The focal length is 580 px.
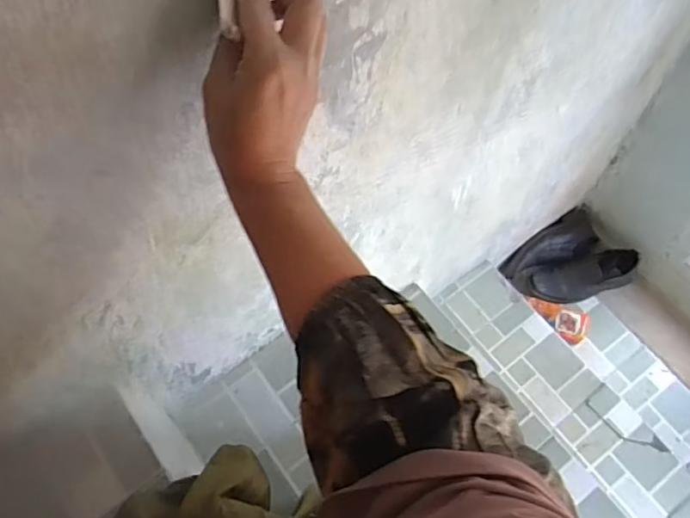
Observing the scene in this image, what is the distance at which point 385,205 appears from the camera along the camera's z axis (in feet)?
2.539

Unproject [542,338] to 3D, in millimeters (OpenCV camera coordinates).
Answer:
(435, 176, 1270)

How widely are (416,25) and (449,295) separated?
0.880 meters

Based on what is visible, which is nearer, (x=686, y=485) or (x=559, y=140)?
(x=559, y=140)

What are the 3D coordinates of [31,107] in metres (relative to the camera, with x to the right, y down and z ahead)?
(-0.182, -0.088, 0.334)

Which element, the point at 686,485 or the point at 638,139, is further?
the point at 638,139

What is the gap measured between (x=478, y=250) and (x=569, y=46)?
574 millimetres

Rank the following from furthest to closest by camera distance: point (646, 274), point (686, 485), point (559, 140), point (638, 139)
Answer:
point (646, 274) → point (638, 139) → point (686, 485) → point (559, 140)

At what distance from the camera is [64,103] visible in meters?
0.346

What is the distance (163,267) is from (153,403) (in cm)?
27.7

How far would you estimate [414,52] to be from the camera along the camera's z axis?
1.753 feet

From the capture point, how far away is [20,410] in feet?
1.920

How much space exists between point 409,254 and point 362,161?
0.366 metres

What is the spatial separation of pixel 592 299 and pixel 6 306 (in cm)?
139.0

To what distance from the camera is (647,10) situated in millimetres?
816

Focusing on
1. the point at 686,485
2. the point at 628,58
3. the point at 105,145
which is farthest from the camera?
the point at 686,485

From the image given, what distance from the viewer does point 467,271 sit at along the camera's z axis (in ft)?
4.275

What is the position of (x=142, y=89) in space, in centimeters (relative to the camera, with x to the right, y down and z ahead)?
(-13.1, -11.0, 37.4)

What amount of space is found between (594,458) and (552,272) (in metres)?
0.497

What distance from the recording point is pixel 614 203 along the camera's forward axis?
1443mm

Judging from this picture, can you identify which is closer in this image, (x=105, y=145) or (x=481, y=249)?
(x=105, y=145)

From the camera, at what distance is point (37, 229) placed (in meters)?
0.412

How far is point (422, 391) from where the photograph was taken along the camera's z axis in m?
0.312
